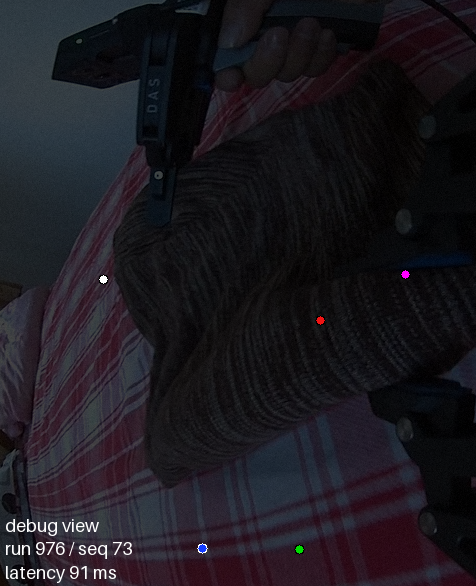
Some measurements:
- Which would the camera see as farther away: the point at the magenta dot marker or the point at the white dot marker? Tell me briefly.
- The point at the white dot marker, by depth.
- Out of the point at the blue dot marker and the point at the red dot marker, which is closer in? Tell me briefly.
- That's the point at the red dot marker.
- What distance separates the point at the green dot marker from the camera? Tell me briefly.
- 0.138 metres from the camera.
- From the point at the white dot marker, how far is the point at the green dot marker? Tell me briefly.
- ~0.526 metres
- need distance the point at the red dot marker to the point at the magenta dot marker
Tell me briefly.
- About 0.031 metres apart.
